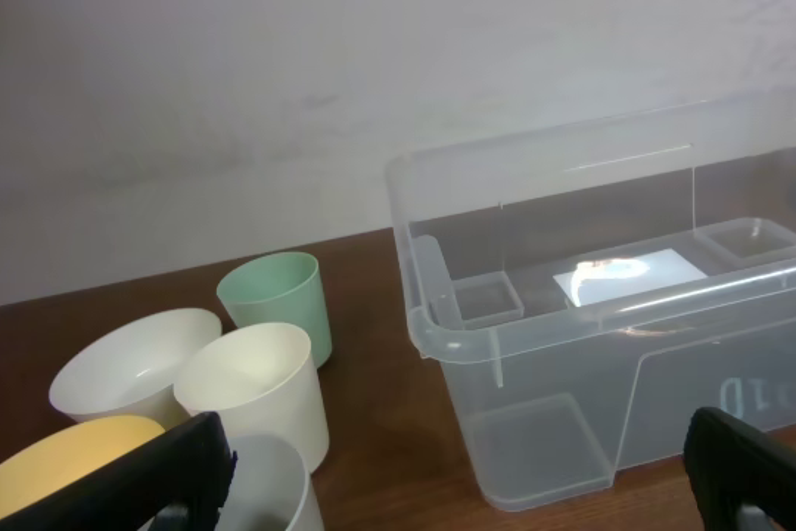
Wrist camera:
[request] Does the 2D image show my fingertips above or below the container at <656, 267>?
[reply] below
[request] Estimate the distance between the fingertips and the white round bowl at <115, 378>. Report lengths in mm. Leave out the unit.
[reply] 423
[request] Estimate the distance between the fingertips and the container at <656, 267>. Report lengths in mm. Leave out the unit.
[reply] 397
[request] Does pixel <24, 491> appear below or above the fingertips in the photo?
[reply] below
